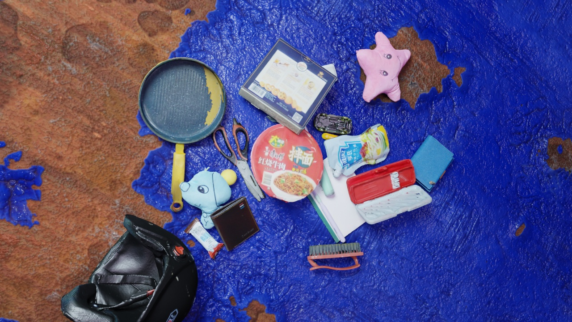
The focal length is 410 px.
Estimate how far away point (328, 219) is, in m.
1.076
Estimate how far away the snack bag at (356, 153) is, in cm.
110.1
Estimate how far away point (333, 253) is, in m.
1.046
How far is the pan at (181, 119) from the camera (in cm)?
95.6
